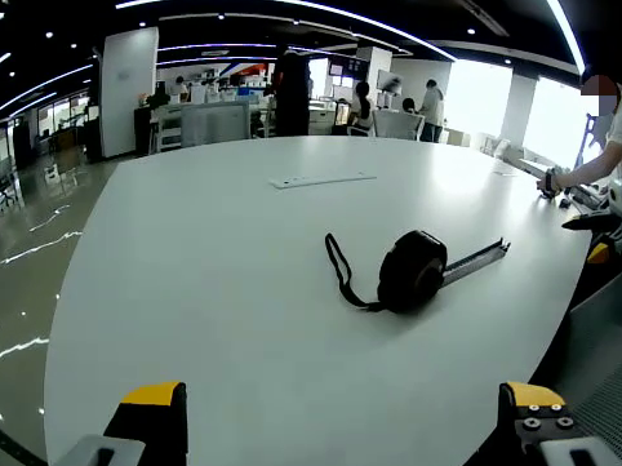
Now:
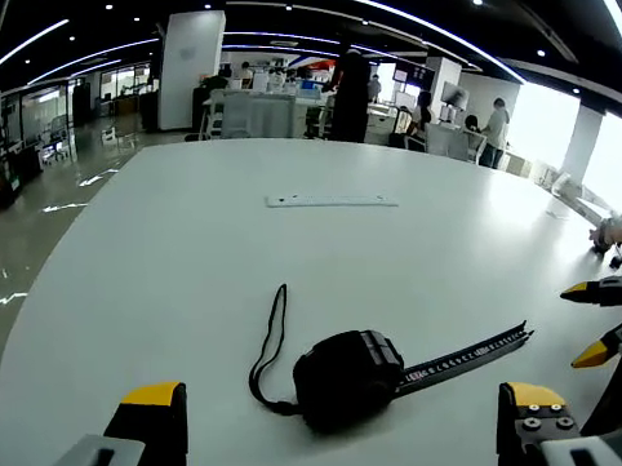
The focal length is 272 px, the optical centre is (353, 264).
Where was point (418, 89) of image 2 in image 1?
[354, 80]
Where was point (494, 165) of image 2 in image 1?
[436, 141]
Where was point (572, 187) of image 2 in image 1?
[513, 151]
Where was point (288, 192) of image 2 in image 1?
[287, 177]
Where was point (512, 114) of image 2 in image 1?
[446, 91]
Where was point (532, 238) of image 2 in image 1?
[487, 193]
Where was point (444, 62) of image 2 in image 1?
[375, 51]
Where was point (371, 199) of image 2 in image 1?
[354, 175]
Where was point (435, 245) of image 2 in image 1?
[418, 201]
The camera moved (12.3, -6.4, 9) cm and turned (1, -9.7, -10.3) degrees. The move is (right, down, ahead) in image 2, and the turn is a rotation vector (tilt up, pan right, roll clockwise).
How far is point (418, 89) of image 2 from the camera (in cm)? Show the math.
Match in image 1: (354, 80)
Lens distortion: too large to triangulate
Estimated depth ≈ 320.1 cm
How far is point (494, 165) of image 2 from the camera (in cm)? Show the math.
Match in image 1: (436, 141)
Lens distortion: too large to triangulate
Estimated depth ≈ 393.8 cm
